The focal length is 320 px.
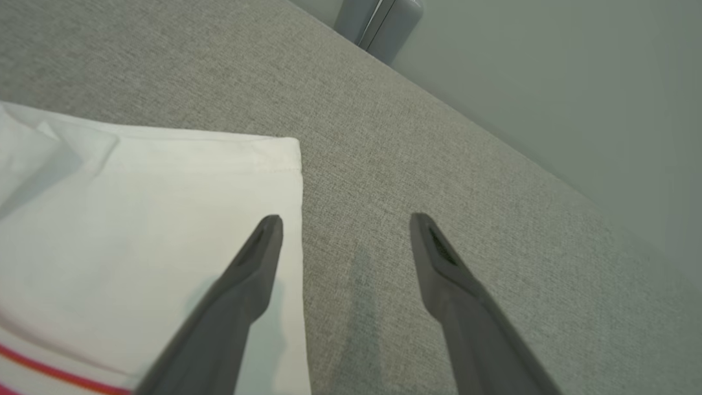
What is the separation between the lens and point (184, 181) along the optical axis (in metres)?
0.14

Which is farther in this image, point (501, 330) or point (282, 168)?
point (282, 168)

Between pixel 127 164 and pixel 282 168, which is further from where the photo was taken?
pixel 282 168

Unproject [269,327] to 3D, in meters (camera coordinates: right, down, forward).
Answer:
(-0.035, 0.057, 0.137)

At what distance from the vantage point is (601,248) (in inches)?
9.99

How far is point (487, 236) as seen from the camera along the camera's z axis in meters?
0.21

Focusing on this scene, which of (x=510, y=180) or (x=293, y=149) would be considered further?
(x=510, y=180)

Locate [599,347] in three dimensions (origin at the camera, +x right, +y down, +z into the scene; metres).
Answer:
(0.167, 0.101, 0.218)

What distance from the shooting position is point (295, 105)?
7.06 inches

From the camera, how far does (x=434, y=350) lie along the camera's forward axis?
0.17 meters

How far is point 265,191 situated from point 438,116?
0.14 m

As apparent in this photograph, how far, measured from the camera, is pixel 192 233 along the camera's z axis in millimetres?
135

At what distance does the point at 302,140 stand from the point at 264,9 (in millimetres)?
95

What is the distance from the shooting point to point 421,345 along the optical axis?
164mm

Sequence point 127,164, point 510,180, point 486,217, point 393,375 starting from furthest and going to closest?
point 510,180 → point 486,217 → point 393,375 → point 127,164

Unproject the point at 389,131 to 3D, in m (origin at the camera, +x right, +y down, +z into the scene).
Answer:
(0.024, -0.041, 0.202)

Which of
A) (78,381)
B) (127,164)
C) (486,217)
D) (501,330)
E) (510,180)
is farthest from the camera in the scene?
(510,180)

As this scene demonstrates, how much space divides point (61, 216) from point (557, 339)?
10.69 inches

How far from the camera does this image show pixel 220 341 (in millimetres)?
65

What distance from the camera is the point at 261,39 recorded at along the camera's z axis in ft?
0.61

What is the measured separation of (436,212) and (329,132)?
8.0cm

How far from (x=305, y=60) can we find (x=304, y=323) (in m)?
0.15

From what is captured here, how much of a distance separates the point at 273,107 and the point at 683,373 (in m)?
0.37
